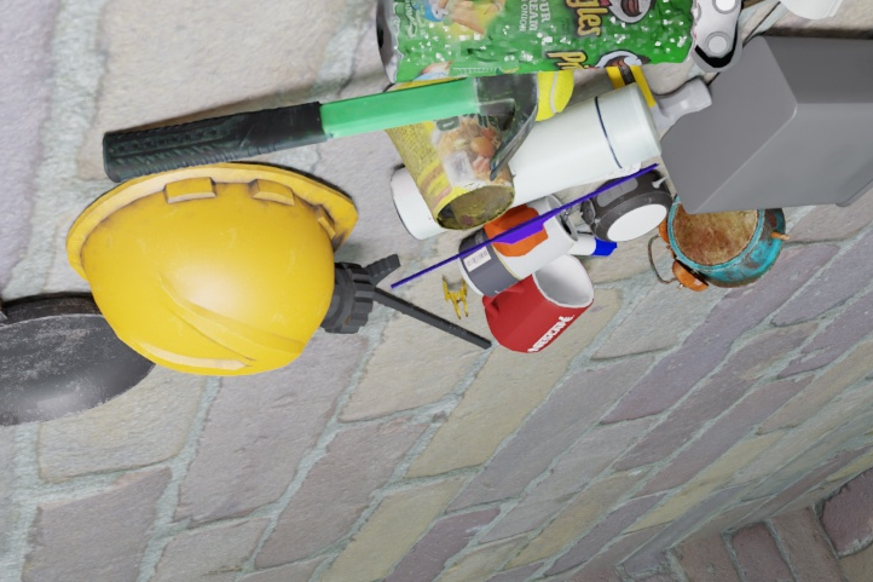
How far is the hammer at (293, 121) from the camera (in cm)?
81.3
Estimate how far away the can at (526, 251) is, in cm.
112.0
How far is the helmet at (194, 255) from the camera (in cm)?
93.3
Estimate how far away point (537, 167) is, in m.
0.918
